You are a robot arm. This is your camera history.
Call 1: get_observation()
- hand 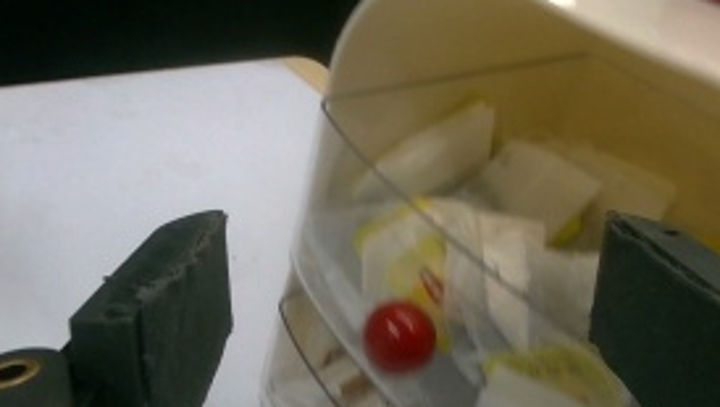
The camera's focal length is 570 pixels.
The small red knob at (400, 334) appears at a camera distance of 0.154 meters.
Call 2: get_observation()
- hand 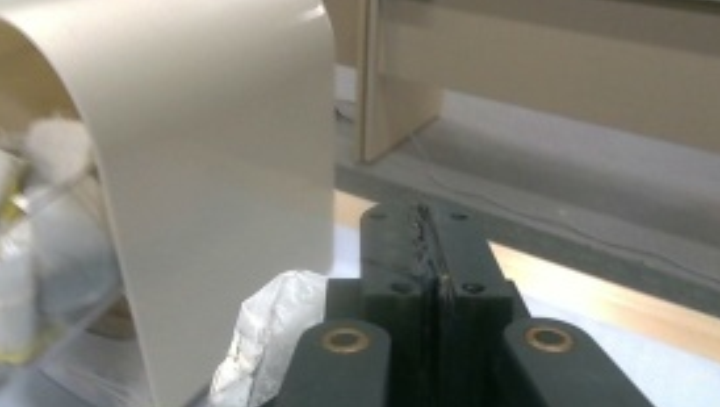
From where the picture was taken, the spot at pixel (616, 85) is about 1.412 meters away.
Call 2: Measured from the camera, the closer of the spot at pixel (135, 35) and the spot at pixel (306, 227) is the spot at pixel (135, 35).
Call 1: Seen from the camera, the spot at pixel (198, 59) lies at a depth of 1.045 meters.
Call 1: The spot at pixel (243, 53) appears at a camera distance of 1.107 meters.
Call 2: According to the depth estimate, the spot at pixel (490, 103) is 2.444 meters from the camera.
